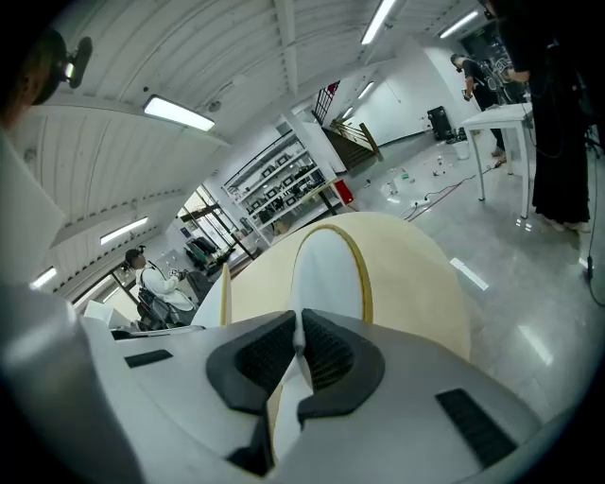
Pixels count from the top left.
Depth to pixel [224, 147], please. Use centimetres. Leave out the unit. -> 301.0
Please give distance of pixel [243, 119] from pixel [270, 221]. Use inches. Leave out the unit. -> 97.9
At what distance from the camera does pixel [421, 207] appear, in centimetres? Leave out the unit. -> 143.6
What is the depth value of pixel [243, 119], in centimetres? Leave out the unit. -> 256.1
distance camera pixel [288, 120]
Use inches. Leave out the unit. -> 107.0
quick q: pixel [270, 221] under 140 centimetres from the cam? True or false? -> false
